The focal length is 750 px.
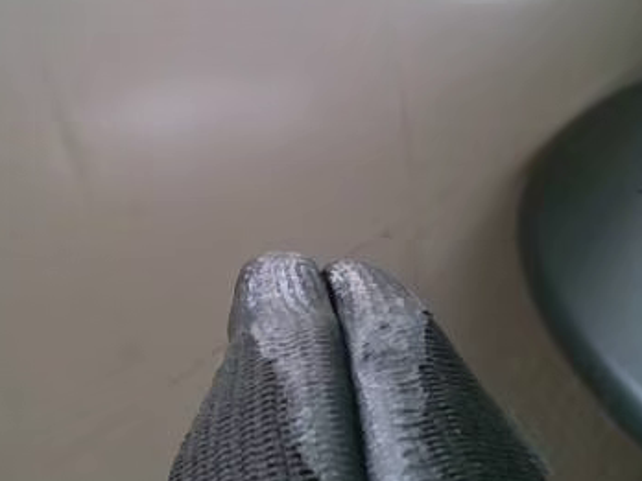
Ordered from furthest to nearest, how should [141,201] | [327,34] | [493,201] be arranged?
[493,201] > [327,34] > [141,201]

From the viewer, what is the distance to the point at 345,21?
35.4 centimetres

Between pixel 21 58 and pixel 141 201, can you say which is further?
pixel 141 201

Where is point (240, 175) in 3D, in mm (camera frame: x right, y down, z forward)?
(-34, -28, 320)

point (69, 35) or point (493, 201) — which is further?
point (493, 201)

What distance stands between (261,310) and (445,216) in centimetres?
38.8

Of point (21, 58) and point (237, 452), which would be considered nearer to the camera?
point (237, 452)

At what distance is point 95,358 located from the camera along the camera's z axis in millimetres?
281

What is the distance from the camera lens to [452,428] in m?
0.064

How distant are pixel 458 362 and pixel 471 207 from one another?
1.354 feet

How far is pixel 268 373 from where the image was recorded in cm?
6.7

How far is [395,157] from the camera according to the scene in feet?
1.331

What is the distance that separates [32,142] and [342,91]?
164mm

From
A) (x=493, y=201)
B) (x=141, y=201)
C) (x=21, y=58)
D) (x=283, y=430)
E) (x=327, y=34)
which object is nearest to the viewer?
(x=283, y=430)

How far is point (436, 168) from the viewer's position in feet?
1.436

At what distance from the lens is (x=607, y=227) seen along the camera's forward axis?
0.416 m

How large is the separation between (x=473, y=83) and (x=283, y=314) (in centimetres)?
40.2

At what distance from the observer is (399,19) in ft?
1.263

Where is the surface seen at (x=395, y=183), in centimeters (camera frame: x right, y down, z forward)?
(4.0, -3.1, 41.0)

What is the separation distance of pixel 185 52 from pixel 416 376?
9.48 inches

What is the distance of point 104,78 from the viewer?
260 millimetres

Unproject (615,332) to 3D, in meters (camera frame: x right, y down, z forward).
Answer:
(0.128, 0.040, 0.336)

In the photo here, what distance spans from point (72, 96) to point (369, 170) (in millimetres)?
178
